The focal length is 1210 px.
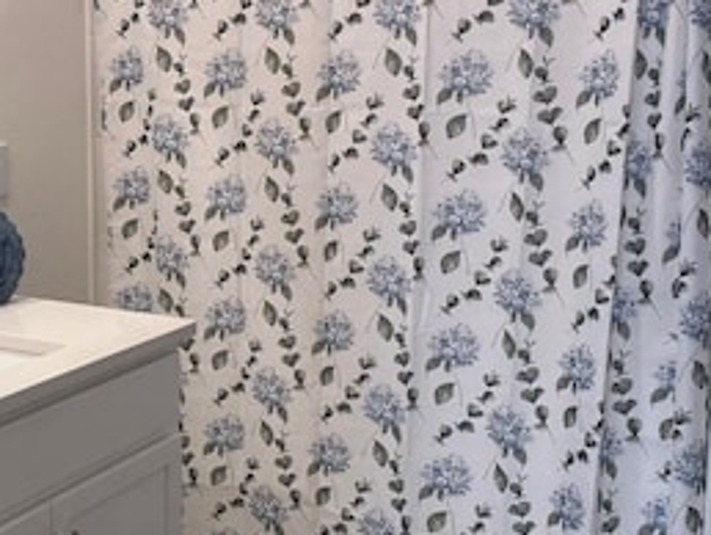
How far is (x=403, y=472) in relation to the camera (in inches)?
106

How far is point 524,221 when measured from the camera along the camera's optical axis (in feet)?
8.06

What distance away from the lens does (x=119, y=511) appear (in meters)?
2.16

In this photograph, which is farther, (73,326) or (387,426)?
(387,426)

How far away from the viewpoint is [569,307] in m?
2.45

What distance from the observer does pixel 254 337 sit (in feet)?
9.16

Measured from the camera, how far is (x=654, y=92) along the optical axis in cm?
235

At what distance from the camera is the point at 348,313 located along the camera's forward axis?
2.67 metres

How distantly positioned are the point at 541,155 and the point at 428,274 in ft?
1.14

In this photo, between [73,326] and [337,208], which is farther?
[337,208]

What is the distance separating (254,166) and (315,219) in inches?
7.4

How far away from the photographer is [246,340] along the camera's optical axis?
9.19 ft

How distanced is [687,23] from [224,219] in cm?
108

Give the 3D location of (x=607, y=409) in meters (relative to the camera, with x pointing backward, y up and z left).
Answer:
(-2.46, -0.28, -0.49)

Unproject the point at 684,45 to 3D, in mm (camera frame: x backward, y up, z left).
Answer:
(-2315, 414, -606)

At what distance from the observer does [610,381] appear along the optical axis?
8.04 feet

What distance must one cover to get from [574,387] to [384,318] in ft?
1.39

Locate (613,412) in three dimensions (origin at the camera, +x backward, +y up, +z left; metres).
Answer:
(-2.47, -0.29, -0.50)

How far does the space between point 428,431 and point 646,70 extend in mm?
876

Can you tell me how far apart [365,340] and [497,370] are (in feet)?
0.99
